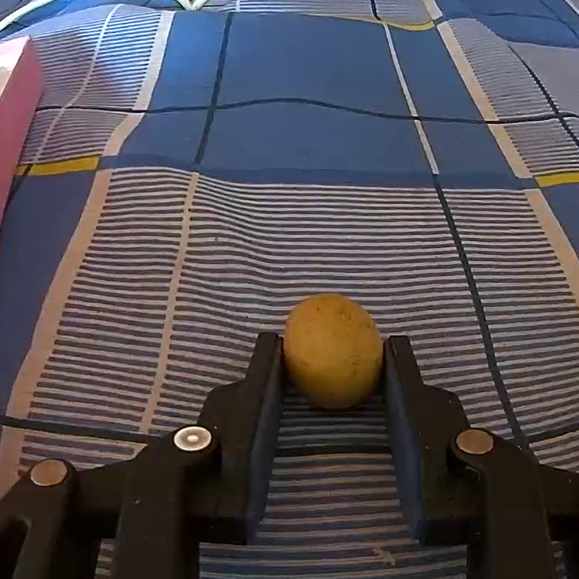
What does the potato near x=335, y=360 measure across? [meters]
The potato near x=335, y=360: about 0.024 m.
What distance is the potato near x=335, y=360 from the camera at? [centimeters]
Depth: 10.5 cm.
